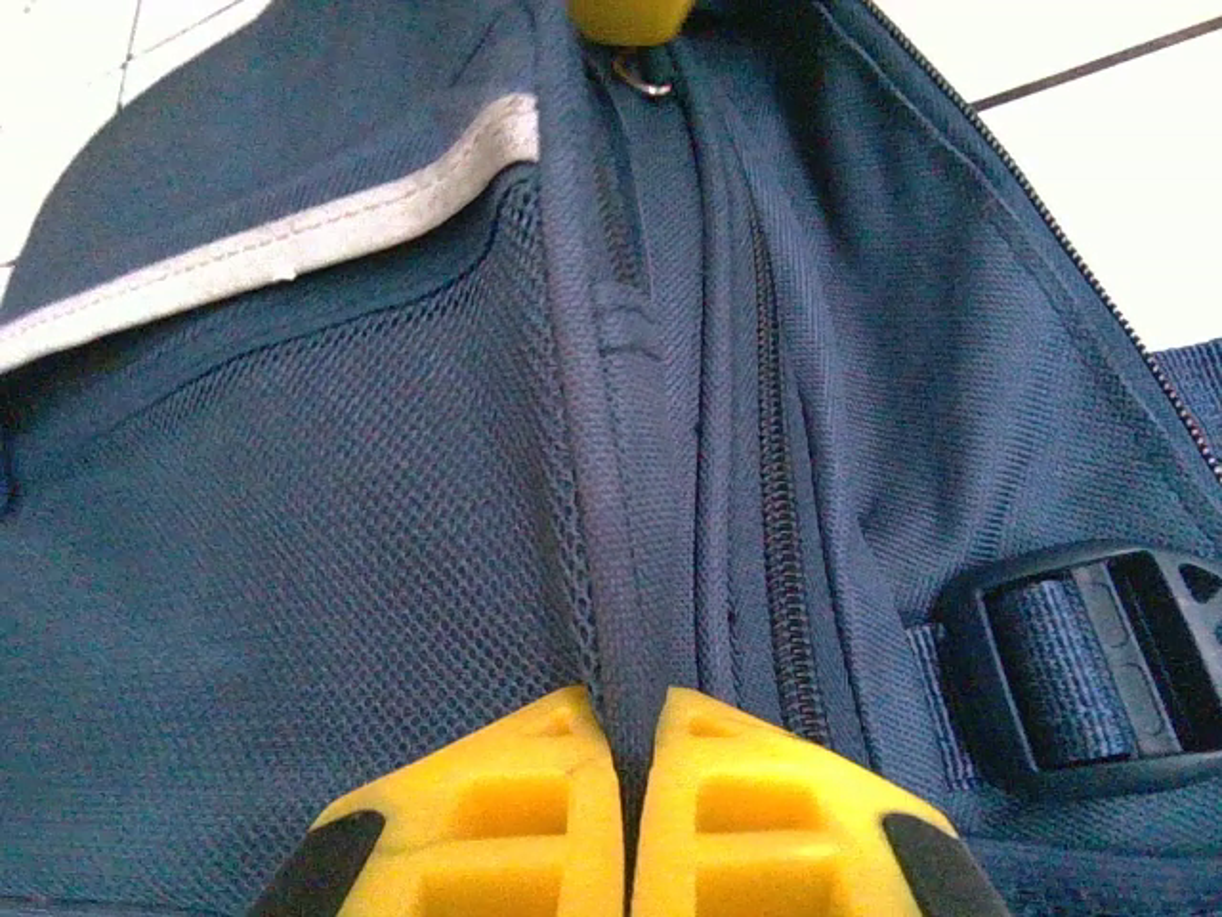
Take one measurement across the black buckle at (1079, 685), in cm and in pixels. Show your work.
True span ≈ 3.9 cm
Endpoints: (1079, 545), (1079, 795)
Apparent span = 795 − 545 = 250 px
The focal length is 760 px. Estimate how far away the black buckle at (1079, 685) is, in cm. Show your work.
Distance = focal length × true span / apparent span = 760 × 3.9 / 250 = 11.9 cm
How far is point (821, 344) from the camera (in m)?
0.152
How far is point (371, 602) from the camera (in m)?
0.116
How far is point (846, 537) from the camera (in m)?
0.140
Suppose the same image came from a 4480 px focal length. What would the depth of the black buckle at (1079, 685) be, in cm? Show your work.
Distance = focal length × true span / apparent span = 4480 × 3.9 / 250 = 69.9 cm
